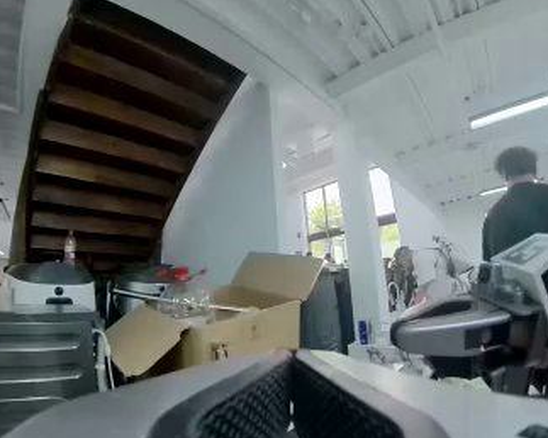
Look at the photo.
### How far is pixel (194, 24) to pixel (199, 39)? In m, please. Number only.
0.112

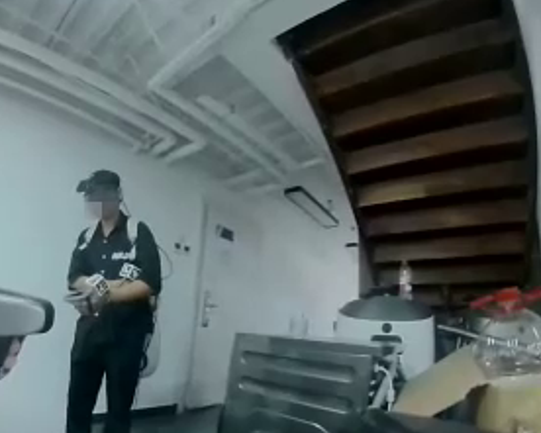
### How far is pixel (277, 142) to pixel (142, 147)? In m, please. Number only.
1.315

